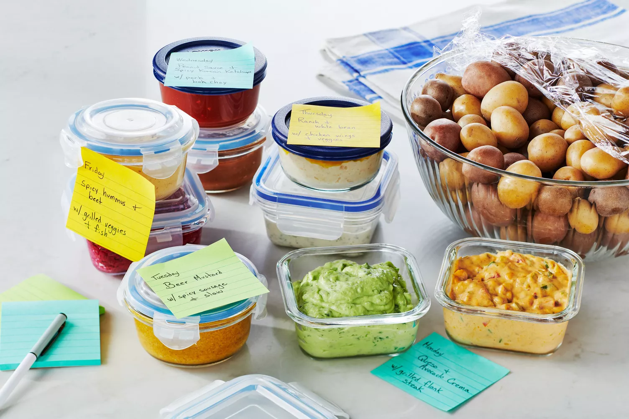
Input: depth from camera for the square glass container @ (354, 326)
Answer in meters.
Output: It's roughly 0.774 meters from the lens.
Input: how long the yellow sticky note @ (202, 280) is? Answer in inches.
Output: 3.3 inches end to end.
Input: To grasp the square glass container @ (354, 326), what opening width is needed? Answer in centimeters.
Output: 11.4 centimeters or so.
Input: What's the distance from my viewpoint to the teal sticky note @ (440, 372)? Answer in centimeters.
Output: It's 79.7 centimeters away.
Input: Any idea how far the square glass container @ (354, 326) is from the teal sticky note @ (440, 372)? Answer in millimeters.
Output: About 84 millimeters, straight-line.
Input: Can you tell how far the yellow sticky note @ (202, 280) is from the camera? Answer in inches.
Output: Roughly 31.1 inches.
